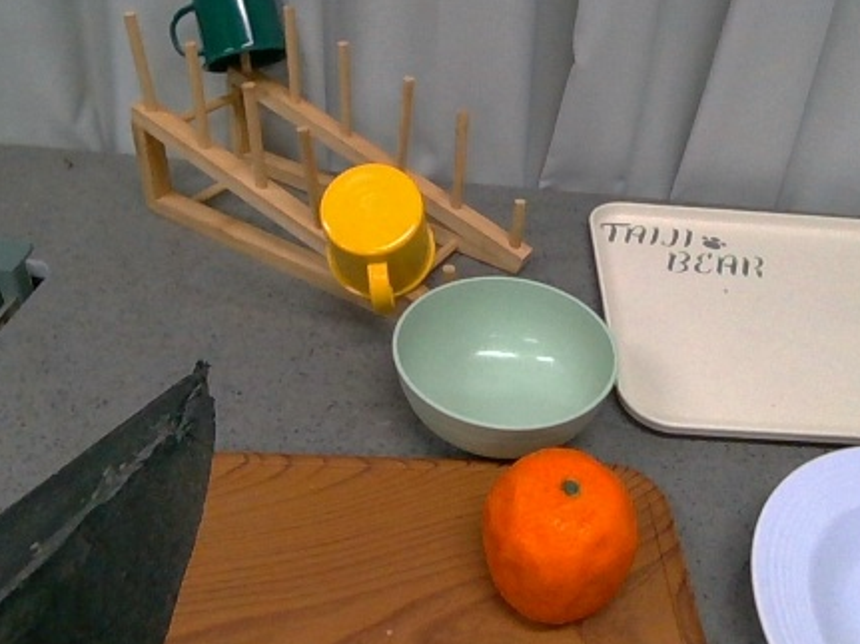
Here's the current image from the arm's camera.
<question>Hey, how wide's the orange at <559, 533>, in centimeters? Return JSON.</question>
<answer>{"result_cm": 7.3}</answer>
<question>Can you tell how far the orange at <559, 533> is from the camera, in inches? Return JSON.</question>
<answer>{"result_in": 13.8}</answer>
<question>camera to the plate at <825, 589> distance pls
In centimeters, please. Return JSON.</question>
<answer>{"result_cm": 39.8}</answer>
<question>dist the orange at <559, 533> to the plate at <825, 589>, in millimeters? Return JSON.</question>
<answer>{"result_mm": 154}</answer>
